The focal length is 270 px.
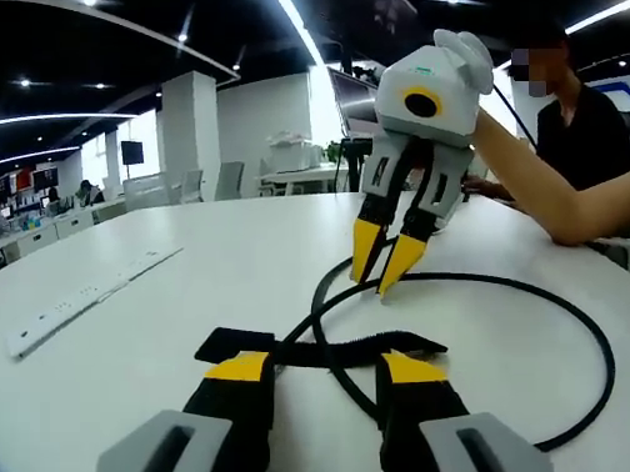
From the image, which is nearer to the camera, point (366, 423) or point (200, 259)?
point (366, 423)

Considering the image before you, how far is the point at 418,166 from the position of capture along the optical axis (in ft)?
0.706

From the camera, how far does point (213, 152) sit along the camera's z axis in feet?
13.701

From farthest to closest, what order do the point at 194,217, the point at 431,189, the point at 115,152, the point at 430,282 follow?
1. the point at 115,152
2. the point at 194,217
3. the point at 430,282
4. the point at 431,189

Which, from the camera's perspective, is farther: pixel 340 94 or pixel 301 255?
pixel 340 94

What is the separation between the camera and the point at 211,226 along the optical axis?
0.493 meters

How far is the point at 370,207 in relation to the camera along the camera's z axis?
7.76 inches

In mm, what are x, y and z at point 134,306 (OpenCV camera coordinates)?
(-173, 68, 204)

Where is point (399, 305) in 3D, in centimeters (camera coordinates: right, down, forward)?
(6.3, 5.2, 18.7)

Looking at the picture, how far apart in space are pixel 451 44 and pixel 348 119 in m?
0.711

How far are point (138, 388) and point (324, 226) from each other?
13.70 inches

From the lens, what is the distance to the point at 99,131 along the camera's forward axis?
4775 millimetres

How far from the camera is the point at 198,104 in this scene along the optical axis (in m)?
3.639

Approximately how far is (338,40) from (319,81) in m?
4.082

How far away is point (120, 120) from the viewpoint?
4.628 meters

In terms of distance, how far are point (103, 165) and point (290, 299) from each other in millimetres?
7551

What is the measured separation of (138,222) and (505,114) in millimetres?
4921

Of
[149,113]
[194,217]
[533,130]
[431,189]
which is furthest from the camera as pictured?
[149,113]

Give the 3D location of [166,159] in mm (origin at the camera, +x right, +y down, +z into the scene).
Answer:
(-2528, -1296, 3869)

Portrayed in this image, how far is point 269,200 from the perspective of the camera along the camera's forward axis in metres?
0.760

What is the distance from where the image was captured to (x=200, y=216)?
61.5cm

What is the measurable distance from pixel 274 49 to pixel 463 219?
4430 millimetres
